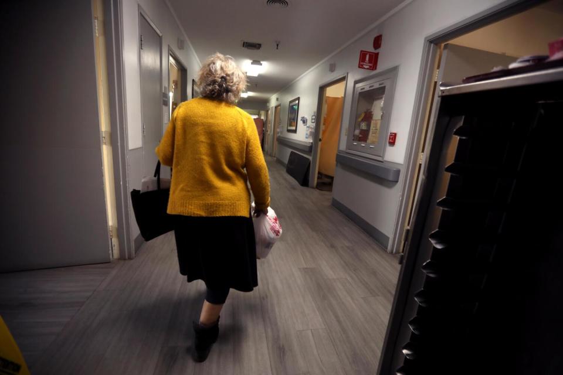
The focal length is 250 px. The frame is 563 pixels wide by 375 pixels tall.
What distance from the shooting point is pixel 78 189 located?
1.97 meters

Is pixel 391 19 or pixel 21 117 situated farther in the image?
pixel 391 19

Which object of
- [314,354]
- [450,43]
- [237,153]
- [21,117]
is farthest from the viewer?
[450,43]

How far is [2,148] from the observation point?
177cm

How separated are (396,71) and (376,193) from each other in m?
1.43

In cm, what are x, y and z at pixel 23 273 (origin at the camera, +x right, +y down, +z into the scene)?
(-200, 67, 196)

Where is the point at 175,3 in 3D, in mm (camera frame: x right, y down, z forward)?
(-1335, -2306, 3182)

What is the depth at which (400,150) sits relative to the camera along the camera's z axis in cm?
280

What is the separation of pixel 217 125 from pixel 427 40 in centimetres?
237

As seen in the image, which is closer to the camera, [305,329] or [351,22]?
[305,329]

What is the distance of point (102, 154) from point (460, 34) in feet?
10.1

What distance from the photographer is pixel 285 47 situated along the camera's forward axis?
4.60m

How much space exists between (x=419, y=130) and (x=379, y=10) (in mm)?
1540

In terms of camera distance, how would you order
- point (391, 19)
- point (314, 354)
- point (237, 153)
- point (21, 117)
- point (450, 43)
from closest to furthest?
point (237, 153), point (314, 354), point (21, 117), point (450, 43), point (391, 19)

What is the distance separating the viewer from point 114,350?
1.38m

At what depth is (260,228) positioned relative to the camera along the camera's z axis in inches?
55.6

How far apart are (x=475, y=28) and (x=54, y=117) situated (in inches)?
128

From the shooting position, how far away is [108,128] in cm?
200

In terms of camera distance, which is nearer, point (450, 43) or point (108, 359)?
point (108, 359)

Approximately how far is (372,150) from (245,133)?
2570 mm

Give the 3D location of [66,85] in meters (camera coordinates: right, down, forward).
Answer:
(-1.53, -0.73, 1.81)

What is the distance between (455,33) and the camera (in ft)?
7.02

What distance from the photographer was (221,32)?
410cm
